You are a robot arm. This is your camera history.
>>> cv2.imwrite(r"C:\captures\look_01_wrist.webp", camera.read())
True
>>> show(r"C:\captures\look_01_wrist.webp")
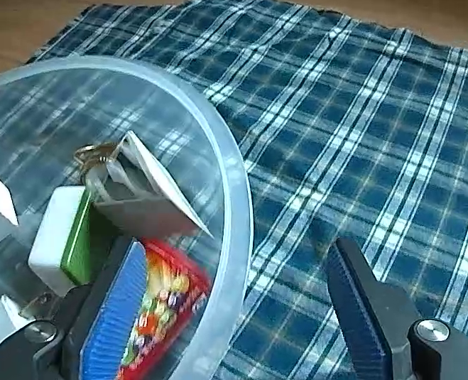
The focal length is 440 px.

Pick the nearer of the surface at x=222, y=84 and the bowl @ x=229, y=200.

The bowl @ x=229, y=200

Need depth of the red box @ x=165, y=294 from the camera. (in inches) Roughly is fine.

6 inches

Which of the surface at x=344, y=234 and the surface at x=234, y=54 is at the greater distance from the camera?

The surface at x=234, y=54

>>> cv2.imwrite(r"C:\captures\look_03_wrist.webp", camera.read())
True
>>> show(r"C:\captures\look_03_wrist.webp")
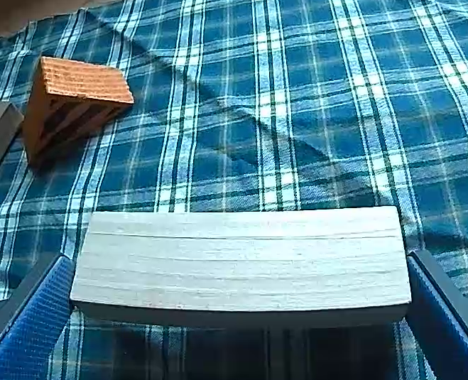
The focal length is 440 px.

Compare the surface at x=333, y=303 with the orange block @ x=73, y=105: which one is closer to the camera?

The surface at x=333, y=303

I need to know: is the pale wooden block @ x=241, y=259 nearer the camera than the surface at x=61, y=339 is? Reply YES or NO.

YES

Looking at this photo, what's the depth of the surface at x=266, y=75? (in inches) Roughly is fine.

7 inches

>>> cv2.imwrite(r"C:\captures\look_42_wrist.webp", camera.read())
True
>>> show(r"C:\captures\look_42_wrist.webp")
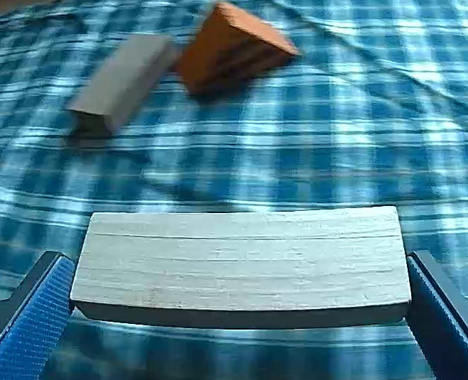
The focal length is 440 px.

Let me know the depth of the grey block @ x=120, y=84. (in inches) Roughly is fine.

8 inches

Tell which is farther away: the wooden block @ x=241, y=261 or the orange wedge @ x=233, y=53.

The orange wedge

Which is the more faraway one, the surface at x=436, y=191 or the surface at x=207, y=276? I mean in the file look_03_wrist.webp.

The surface at x=436, y=191

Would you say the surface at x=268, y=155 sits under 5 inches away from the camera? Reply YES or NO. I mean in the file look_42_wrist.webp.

NO

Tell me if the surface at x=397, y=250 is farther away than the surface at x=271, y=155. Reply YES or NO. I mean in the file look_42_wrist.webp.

NO

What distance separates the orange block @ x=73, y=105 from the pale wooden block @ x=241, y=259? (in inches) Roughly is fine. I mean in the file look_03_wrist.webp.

4 inches

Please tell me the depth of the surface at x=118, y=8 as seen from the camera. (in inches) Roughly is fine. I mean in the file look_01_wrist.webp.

12 inches

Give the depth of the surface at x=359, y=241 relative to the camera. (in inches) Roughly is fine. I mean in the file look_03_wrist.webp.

4 inches

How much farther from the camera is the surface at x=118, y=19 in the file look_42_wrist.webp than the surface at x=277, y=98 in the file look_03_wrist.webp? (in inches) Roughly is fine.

3 inches

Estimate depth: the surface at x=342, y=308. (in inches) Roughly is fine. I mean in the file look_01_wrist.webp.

4 inches

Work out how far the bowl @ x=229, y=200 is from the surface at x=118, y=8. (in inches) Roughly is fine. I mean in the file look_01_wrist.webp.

9 inches

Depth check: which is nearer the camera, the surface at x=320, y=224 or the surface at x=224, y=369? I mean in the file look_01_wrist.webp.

The surface at x=224, y=369

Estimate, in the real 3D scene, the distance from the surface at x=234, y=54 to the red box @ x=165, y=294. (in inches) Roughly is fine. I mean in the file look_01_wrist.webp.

6 inches

